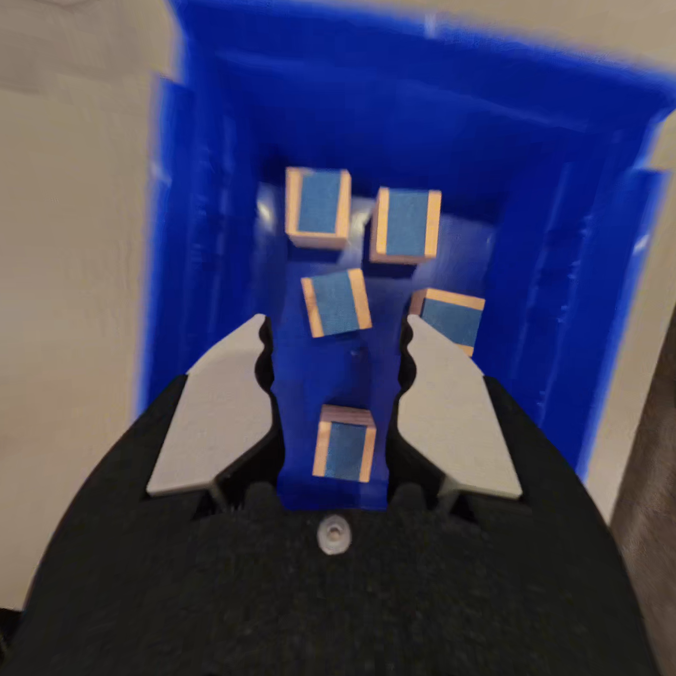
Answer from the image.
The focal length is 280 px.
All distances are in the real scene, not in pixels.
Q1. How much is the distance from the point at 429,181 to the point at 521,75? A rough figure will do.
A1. 3 inches

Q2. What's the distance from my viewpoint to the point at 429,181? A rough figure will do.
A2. 8 inches

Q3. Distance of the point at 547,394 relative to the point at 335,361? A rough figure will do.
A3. 5 inches

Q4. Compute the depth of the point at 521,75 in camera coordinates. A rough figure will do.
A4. 5 inches

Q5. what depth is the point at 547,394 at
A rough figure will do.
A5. 6 inches

